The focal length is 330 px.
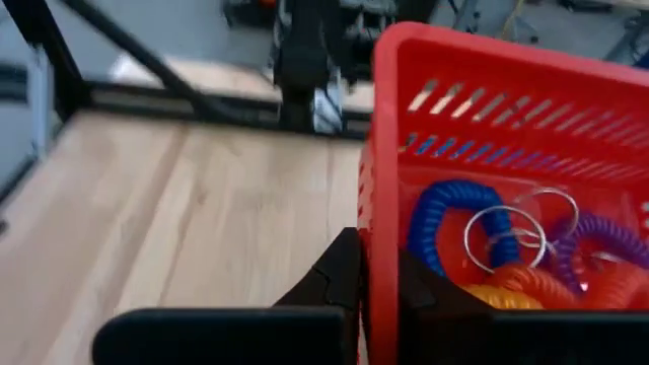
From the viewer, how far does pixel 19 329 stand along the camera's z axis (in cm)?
33.4

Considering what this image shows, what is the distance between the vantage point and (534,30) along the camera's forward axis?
3.095 metres

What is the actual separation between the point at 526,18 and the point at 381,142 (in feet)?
13.421

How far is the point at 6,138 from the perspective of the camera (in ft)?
1.587

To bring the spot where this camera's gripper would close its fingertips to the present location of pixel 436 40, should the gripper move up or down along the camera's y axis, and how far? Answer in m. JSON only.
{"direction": "up", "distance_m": 0.052}

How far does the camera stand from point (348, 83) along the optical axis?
2.214ft

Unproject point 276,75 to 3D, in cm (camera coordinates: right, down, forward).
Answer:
(-7.5, -16.5, 49.8)

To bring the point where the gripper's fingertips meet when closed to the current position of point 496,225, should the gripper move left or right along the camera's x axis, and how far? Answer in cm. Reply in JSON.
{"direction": "right", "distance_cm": 5.8}

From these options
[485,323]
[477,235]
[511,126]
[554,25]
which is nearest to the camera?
[485,323]

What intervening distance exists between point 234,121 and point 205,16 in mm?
2244

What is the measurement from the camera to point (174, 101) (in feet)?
1.838

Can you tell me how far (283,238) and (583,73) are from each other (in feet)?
1.295

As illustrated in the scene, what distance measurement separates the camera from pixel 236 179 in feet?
1.626

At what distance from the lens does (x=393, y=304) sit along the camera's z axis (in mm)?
68

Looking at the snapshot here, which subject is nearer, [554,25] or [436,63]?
[436,63]

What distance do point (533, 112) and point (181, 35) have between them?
8.183 feet

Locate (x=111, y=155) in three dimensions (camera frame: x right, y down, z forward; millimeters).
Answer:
(-323, -43, 490)

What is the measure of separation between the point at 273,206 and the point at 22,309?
0.295 m

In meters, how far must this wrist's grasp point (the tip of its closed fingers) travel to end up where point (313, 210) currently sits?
0.373

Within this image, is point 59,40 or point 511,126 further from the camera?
point 59,40

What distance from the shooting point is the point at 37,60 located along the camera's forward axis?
46.1 cm

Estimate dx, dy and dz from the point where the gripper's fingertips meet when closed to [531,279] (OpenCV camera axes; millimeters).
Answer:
(67, 17, 14)

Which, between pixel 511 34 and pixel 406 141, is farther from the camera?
pixel 511 34

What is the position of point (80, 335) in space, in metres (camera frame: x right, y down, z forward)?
(-0.255, 0.157, 0.338)

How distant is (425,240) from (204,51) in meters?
2.306

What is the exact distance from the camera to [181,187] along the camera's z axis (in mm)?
473

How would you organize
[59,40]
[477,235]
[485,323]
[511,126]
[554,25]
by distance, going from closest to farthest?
[485,323], [511,126], [477,235], [59,40], [554,25]
